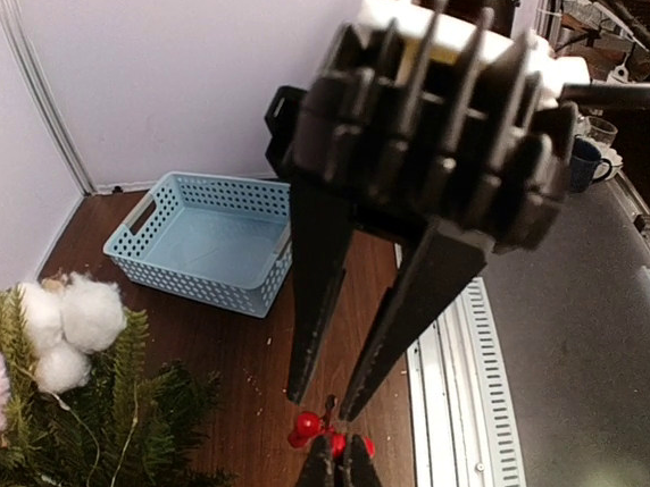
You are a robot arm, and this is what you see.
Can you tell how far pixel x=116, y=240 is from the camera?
563 millimetres.
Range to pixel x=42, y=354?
153 millimetres.
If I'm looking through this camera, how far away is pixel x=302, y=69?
655 millimetres.
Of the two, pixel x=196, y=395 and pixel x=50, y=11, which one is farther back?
Pixel x=50, y=11.
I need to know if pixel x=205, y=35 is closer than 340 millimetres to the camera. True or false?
False.
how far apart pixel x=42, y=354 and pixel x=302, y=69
635 millimetres.
